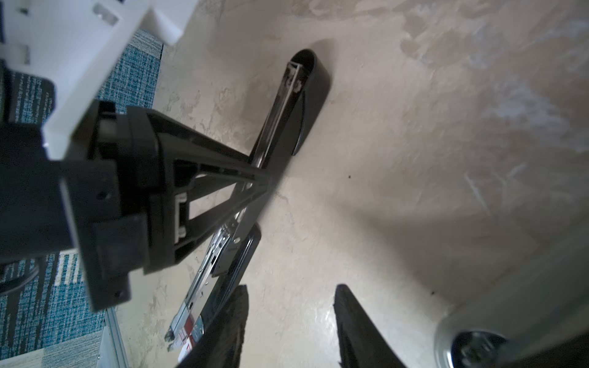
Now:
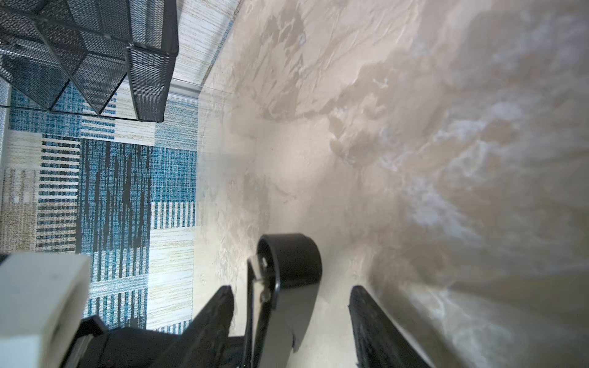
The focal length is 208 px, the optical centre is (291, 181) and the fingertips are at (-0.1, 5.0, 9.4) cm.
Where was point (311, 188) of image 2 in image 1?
[360, 91]
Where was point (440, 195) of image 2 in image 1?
[532, 90]
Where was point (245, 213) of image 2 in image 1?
[244, 124]
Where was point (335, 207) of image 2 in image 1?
[391, 108]
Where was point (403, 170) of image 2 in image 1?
[494, 68]
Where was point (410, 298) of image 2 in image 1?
[469, 183]
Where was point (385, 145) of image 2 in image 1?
[478, 45]
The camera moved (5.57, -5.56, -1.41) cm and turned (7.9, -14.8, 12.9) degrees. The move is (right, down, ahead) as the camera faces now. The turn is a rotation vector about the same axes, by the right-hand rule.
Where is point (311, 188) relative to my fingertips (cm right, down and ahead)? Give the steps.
Match in image 1: (360, 91)
Lens distortion: small
Corrected for the turn = (360, 91) rotated by (-7.9, 14.8, -12.9) degrees = (399, 95)
Shift in y = 95 - 188 = -93 px
Pixels from centre = 95 - 181 = -86 px
Depth = (focal length × move down - pixels from centre × move ahead) / shift = (208 × (-5.56) - (-86) × (-1.41)) / (-93) = (-1156.48 - 121.26) / (-93) = -1277.74 / (-93) = 13.7 cm
Right of the camera = (x - centre x) × depth / focal length = (311 - 291) × 13.7 / 208 = 1.3 cm
Down from the camera = (y - centre y) × depth / focal length = (188 - 181) × 13.7 / 208 = 0.5 cm
Offset = (right, down, depth) - fingertips = (1.3, 0.5, 13.7) - (-0.1, 5.0, 9.4) = (1.4, -4.5, 4.3) cm
Between the fingers? no
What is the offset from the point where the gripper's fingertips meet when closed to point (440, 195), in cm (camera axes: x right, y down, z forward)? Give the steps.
Match in image 1: (532, 90)
Lens distortion: small
Corrected for the turn = (532, 90) rotated by (-7.9, 14.8, -12.9) degrees = (641, 18)
Shift in x = 641 - 440 = 201 px
Pixels from centre = 641 - 291 = 350 px
Depth = (focal length × move right - pixels from centre × move ahead) / shift = (208 × 5.57 - 350 × (-1.41)) / 201 = (1158.56 - (-493.5)) / 201 = 1652.06 / 201 = 8.2 cm
Right of the camera = (x - centre x) × depth / focal length = (440 - 291) × 8.2 / 208 = 5.9 cm
Down from the camera = (y - centre y) × depth / focal length = (195 - 181) × 8.2 / 208 = 0.6 cm
Offset = (right, down, depth) - fingertips = (5.9, 0.6, 8.2) - (-0.1, 5.0, 9.4) = (6.0, -4.4, -1.2) cm
Between the fingers? no
